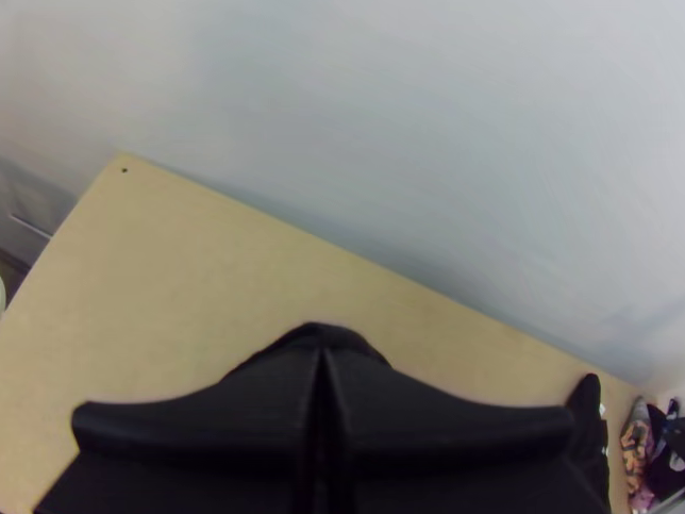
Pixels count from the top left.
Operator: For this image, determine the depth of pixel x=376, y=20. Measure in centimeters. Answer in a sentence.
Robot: The camera sees pixel x=376, y=20 at a depth of 24.9 centimeters.
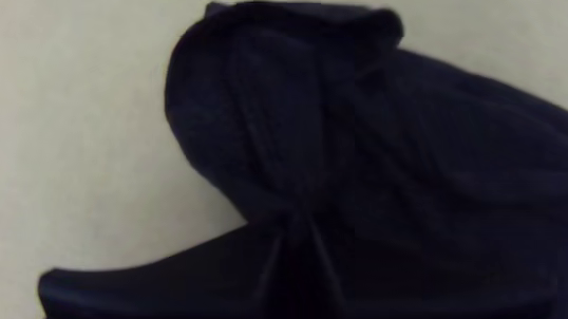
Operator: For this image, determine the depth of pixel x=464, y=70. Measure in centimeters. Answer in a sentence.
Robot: The camera sees pixel x=464, y=70 at a depth of 15.4 centimeters.
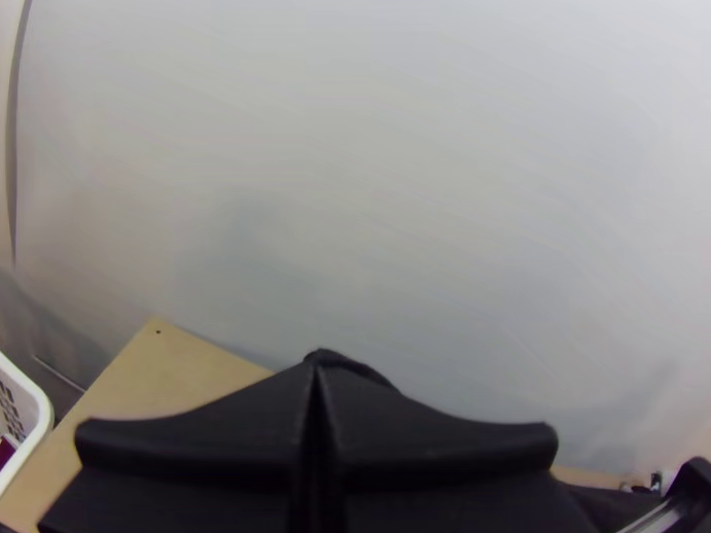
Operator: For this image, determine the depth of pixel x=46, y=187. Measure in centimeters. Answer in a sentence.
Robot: The camera sees pixel x=46, y=187 at a depth of 40.1 centimeters.
